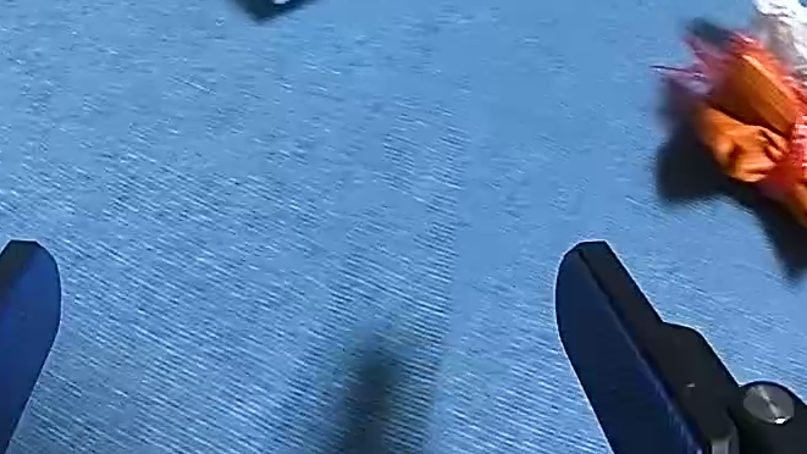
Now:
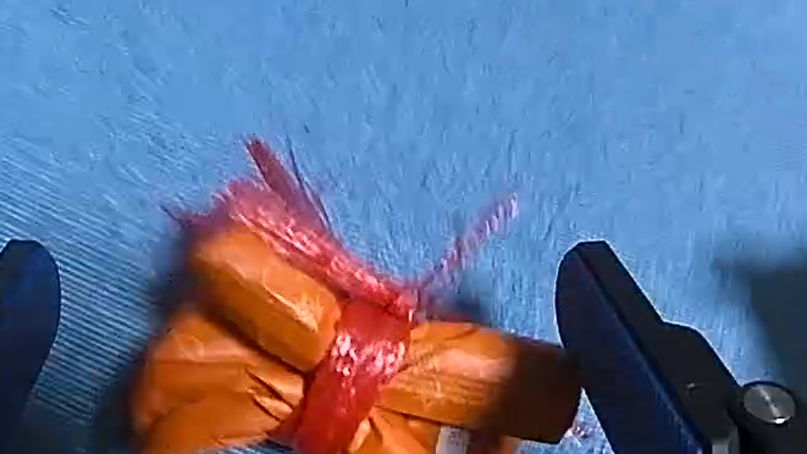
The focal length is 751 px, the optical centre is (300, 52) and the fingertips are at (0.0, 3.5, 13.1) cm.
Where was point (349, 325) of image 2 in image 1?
[803, 102]
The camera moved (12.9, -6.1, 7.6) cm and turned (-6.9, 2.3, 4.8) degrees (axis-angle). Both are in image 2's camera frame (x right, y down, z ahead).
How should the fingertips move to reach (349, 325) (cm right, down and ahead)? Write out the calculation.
Match in image 1: (803, 102)
Lens distortion: too large to triangulate
Depth by eye ≈ 10.9 cm
Right of the camera ≈ 0.7 cm
Down from the camera ≈ 4.2 cm
From the fingertips = (right, down, depth) - fingertips = (0.7, 4.2, 10.9) - (0.0, 3.5, 13.1) = (0.7, 0.7, -2.2) cm
Between the fingers? yes
